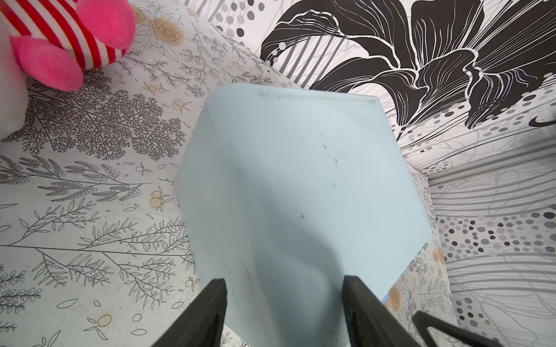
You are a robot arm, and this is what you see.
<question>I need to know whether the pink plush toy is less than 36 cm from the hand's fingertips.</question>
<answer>yes</answer>
